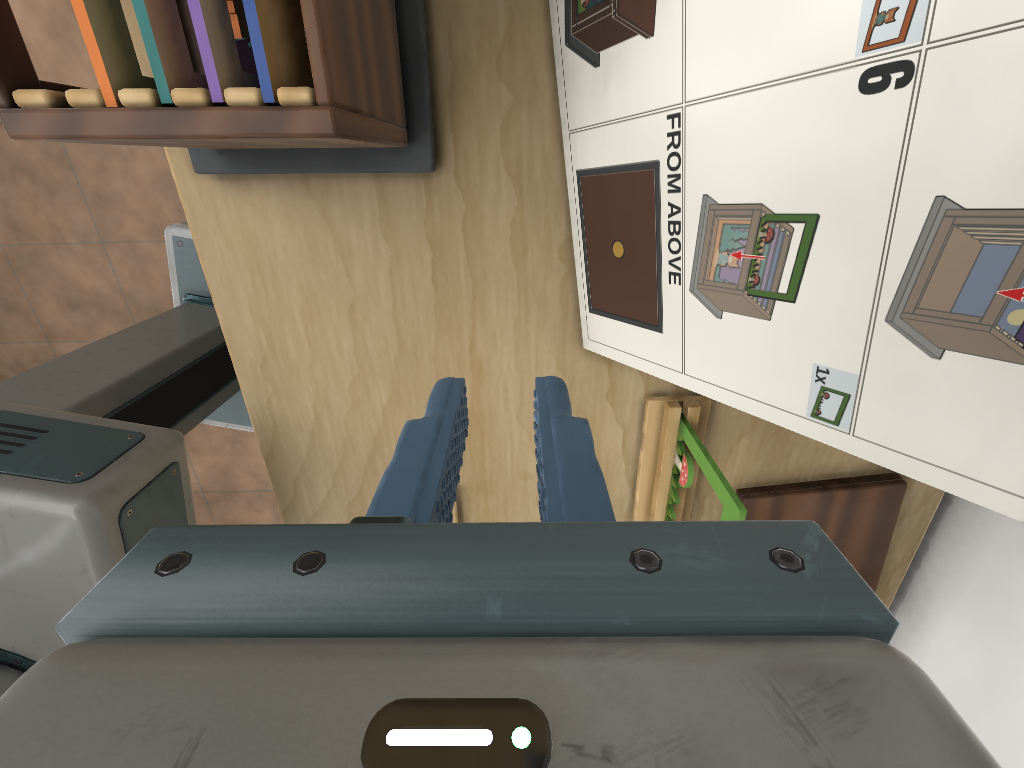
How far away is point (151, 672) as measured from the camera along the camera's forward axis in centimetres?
5.4

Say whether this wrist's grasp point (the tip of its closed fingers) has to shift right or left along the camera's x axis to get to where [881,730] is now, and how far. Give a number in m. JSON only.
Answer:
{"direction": "right", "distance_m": 0.042}

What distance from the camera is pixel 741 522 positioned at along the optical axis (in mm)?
75

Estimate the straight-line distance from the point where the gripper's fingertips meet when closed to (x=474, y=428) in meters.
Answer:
0.221

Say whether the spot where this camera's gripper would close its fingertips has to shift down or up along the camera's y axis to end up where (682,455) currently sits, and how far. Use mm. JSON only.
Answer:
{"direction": "down", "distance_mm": 49}

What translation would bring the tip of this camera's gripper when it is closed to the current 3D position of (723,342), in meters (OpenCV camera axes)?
(0.110, -0.027, 0.067)

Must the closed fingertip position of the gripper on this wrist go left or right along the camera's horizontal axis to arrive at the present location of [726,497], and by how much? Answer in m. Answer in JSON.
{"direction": "right", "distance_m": 0.133}

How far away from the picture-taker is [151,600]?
0.064 metres

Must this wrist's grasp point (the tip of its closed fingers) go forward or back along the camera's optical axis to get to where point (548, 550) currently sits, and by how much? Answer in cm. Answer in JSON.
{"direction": "back", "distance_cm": 9.3}

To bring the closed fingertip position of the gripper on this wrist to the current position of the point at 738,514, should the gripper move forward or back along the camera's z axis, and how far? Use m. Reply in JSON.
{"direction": "forward", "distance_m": 0.098}

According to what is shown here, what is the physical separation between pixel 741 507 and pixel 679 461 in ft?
0.316

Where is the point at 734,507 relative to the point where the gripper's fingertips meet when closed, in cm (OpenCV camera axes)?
(13.3, 6.6, 10.3)

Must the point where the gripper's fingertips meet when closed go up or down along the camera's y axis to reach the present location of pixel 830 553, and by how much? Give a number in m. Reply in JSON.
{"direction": "down", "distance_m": 0.019}

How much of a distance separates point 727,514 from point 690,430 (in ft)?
0.249

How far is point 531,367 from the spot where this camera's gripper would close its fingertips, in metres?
0.194

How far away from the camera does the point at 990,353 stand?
143 millimetres

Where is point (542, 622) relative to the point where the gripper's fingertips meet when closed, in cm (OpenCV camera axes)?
(0.8, 2.5, -10.4)

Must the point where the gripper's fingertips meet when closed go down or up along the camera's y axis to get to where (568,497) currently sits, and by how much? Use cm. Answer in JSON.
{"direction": "down", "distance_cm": 1.8}

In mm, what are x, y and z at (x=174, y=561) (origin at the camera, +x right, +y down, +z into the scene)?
(-51, 27, 69)
